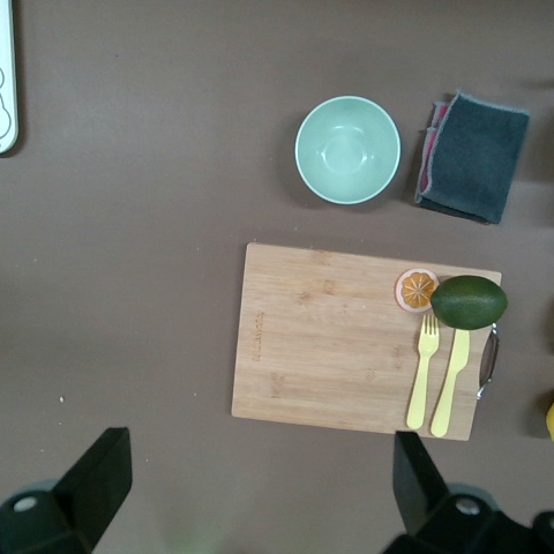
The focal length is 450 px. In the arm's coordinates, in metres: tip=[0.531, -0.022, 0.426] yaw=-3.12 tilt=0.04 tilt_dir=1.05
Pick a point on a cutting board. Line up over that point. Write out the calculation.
Cutting board: pixel (328, 358)
Spot straight below the gripper: (290, 278)
Gap right in the image ≈ 0.049 m
Gap up in the image ≈ -0.108 m
Image right, in the arm's axes = (cos(yaw), sin(yaw)) = (cos(-3.12), sin(-3.12)) = (-1.000, -0.022)
Image up, in the arm's axes = (-sin(yaw), cos(yaw)) = (0.022, -1.000)
Move = gap right * image right + gap up * image up = 0.049 * (-1.000, -0.022) + (-0.108) * (0.022, -1.000) = (-0.051, 0.107) m
New position = tip + move = (0.531, -0.022) + (-0.051, 0.107) = (0.480, 0.085) m
Length of the move = sqrt((-0.051)^2 + 0.107^2) = 0.119 m
Lined up before the move (within 0.02 m)? 0.119 >= 0.02, so no
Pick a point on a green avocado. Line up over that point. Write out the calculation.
Green avocado: pixel (469, 302)
Spot straight below the gripper: (290, 278)
Gap right in the image ≈ 0.209 m
Gap up in the image ≈ -0.023 m
Image right, in the arm's axes = (cos(yaw), sin(yaw)) = (cos(-3.12), sin(-3.12)) = (-1.000, -0.022)
Image up, in the arm's axes = (-sin(yaw), cos(yaw)) = (0.022, -1.000)
Move = gap right * image right + gap up * image up = 0.209 * (-1.000, -0.022) + (-0.023) * (0.022, -1.000) = (-0.210, 0.018) m
New position = tip + move = (0.531, -0.022) + (-0.210, 0.018) = (0.321, -0.004) m
Length of the move = sqrt((-0.210)^2 + 0.018^2) = 0.211 m
Lined up before the move (within 0.02 m)? 0.211 >= 0.02, so no
